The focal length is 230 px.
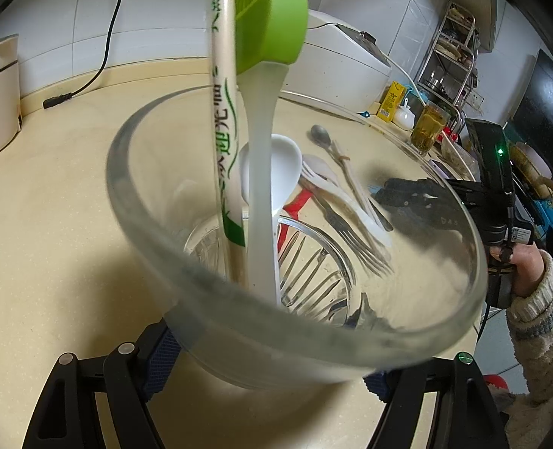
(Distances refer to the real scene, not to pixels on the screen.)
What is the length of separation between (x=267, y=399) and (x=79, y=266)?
0.470 ft

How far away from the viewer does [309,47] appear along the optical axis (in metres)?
0.325

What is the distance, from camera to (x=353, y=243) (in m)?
0.181

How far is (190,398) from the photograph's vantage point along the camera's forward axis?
0.283 ft

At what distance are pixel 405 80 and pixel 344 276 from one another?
0.816 meters

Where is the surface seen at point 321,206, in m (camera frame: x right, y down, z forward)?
(0.039, -0.016, 0.199)

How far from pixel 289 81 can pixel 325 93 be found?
7.6 cm

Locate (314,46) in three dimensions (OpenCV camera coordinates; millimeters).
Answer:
(70, -316, 319)

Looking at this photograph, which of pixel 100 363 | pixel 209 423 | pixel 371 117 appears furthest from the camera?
pixel 371 117

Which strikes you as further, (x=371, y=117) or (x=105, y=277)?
(x=371, y=117)

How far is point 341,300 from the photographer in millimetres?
147

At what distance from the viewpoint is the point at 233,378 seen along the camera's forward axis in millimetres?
99

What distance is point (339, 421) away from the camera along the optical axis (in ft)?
0.305

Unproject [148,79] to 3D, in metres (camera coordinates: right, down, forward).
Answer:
(-0.276, -0.329, 0.385)

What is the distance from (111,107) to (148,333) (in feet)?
1.201

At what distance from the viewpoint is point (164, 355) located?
0.073 metres

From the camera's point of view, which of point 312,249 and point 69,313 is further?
point 312,249

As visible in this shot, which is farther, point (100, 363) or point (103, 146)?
point (103, 146)

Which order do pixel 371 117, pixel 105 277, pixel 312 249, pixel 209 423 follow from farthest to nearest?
pixel 371 117
pixel 312 249
pixel 105 277
pixel 209 423

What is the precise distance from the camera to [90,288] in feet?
0.349

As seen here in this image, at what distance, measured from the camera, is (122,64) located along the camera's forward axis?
0.326 metres

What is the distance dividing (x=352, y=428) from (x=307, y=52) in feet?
1.615

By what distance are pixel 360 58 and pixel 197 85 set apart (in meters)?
0.314
